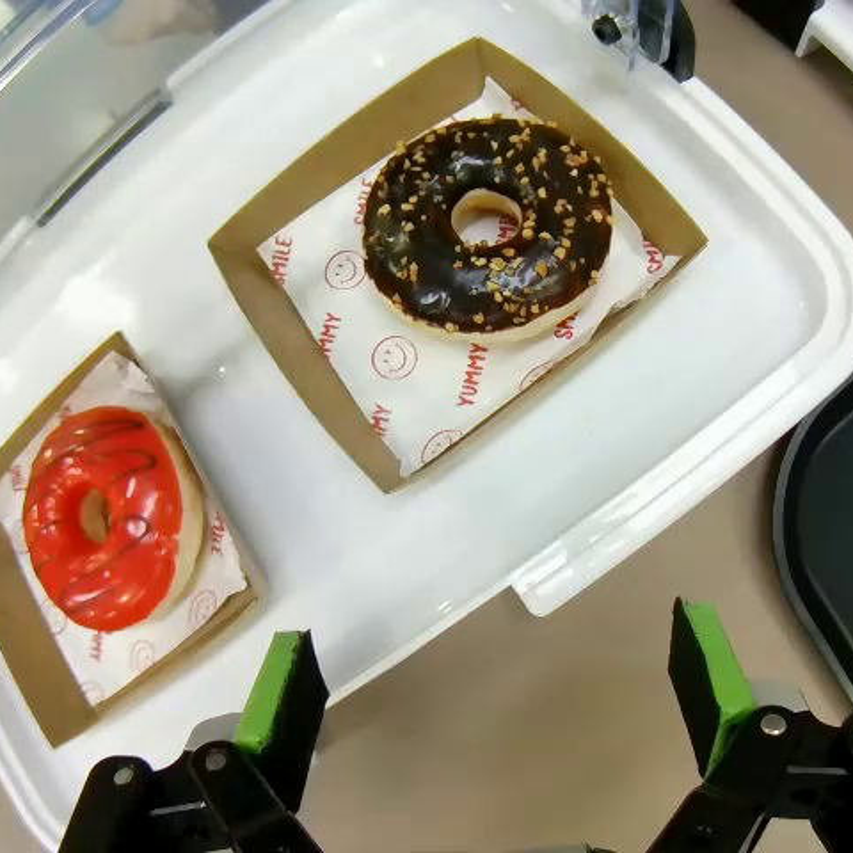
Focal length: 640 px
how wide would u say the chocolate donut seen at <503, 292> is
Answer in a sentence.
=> The estimated width of the chocolate donut seen at <503, 292> is 8.9 cm.
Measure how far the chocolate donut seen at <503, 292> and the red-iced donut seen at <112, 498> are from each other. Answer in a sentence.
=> The 3D distance between the chocolate donut seen at <503, 292> and the red-iced donut seen at <112, 498> comes to 16.7 cm.
